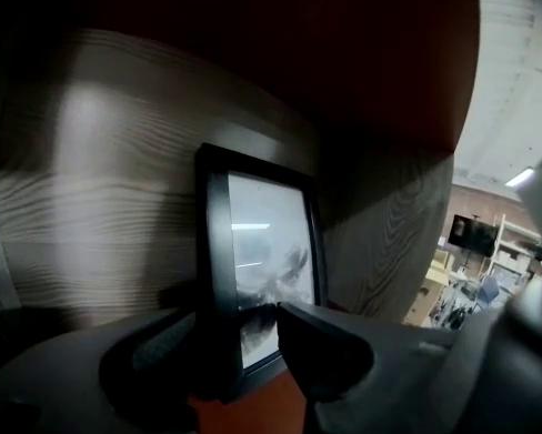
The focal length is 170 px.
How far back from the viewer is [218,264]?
86 mm

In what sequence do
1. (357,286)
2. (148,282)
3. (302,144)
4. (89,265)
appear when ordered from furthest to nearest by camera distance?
(357,286) > (302,144) > (148,282) > (89,265)

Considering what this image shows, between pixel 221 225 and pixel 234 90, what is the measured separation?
3.73 inches

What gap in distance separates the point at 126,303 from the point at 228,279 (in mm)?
77

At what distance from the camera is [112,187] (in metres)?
0.07

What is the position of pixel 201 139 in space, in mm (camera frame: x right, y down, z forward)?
(-42, -49, 93)

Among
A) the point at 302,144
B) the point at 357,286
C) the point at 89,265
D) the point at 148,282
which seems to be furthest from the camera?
the point at 357,286

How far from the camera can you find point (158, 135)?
75 millimetres

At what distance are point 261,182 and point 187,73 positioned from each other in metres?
0.09

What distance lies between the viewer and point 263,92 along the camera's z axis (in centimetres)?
11.6

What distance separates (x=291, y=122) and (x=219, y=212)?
108mm

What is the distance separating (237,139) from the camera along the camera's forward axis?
0.11m

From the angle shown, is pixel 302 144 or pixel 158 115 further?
pixel 302 144

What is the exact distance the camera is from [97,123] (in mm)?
51

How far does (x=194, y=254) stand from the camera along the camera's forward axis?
10.8cm

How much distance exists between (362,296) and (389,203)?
4.32 inches

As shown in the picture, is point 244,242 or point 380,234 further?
point 380,234

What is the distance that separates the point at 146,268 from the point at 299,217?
122mm

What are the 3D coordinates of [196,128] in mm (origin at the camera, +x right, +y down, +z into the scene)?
(-44, -55, 89)

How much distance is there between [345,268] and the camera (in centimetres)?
19.9

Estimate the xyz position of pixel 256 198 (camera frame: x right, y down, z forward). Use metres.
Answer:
(-0.010, -0.013, 0.112)

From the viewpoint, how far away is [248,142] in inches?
4.62

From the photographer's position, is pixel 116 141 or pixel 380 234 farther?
pixel 380 234
